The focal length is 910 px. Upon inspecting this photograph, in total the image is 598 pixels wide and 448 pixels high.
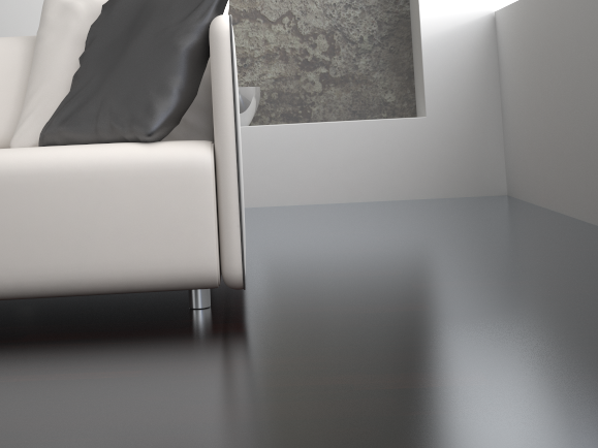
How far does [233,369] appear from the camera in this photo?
161 centimetres

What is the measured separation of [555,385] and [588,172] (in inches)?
75.7

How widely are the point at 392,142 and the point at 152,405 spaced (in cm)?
308

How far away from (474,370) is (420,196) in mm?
2880

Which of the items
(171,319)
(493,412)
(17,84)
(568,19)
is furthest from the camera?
(568,19)

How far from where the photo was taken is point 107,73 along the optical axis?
222cm

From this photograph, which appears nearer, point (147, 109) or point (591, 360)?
point (591, 360)

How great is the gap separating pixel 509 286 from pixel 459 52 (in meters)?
2.32

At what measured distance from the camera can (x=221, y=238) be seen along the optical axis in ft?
6.60

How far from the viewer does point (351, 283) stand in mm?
2342

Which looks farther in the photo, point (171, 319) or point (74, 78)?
point (74, 78)

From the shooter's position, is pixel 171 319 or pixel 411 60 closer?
pixel 171 319

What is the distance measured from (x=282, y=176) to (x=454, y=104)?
2.91 feet

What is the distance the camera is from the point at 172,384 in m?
1.53

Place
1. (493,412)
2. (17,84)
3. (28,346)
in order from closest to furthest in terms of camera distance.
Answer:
(493,412), (28,346), (17,84)

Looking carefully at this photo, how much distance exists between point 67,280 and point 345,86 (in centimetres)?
284

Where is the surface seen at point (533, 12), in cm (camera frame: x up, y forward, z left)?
(85, 367, -95)

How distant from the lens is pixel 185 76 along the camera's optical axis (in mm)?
2047

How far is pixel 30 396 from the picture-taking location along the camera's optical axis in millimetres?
1490

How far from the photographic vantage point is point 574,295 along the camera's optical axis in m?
2.09

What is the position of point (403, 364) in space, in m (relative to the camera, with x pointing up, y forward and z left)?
(-0.23, 1.59, -0.17)

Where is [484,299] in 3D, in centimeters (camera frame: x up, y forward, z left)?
(-16, 208, -41)

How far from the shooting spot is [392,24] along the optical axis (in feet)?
15.0
